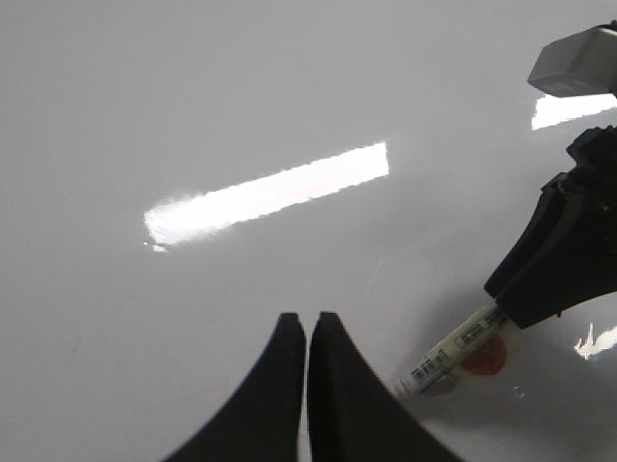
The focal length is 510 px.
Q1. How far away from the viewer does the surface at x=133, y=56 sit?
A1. 397 mm.

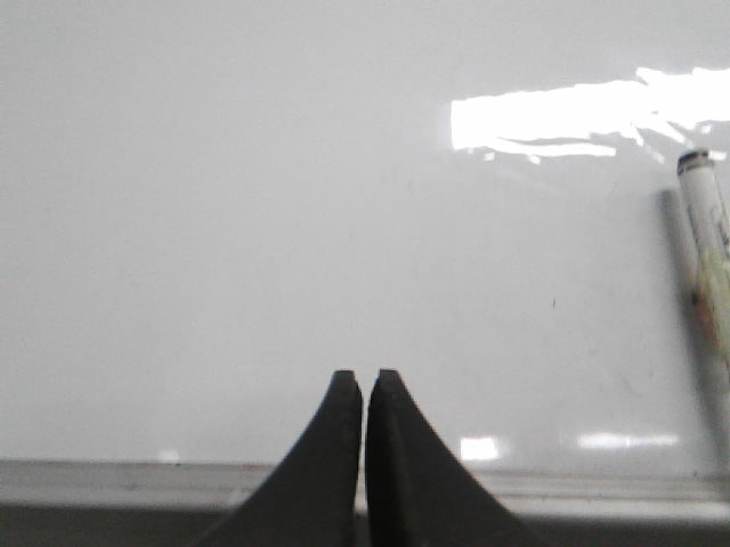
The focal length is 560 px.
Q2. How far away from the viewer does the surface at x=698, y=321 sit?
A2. 245 mm.

